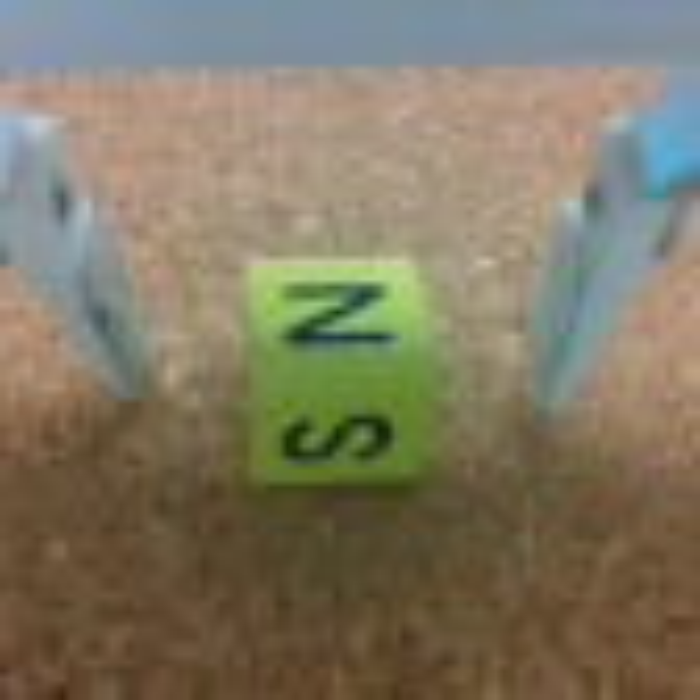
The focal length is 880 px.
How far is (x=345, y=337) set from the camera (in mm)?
168

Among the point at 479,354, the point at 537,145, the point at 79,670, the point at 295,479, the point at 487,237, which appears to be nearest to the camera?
the point at 79,670

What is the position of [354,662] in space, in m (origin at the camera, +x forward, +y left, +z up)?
(0.160, 0.001, -0.057)

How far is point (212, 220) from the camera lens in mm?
241

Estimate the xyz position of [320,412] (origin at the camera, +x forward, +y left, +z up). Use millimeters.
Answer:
(166, 7, -12)

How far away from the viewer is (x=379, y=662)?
161 mm

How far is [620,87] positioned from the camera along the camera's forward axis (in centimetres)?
31.0

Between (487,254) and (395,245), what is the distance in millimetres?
25

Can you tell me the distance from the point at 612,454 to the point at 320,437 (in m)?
0.070

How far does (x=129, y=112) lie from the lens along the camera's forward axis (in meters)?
0.271

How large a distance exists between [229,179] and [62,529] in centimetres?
11.9

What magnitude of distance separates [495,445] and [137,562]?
0.081 metres

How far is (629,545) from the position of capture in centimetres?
18.2

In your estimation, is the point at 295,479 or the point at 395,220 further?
the point at 395,220

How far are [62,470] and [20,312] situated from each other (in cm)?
4.9

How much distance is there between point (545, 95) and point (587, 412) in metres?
0.139

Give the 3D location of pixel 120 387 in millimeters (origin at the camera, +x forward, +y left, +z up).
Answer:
(188, 51, -8)

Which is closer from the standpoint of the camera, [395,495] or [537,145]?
[395,495]

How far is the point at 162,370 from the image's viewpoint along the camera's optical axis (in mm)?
203

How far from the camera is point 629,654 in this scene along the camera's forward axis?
166mm

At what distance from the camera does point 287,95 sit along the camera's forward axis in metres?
0.286

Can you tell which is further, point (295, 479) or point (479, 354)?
point (479, 354)

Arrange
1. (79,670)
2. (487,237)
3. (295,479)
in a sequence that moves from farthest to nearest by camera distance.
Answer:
(487,237) → (295,479) → (79,670)
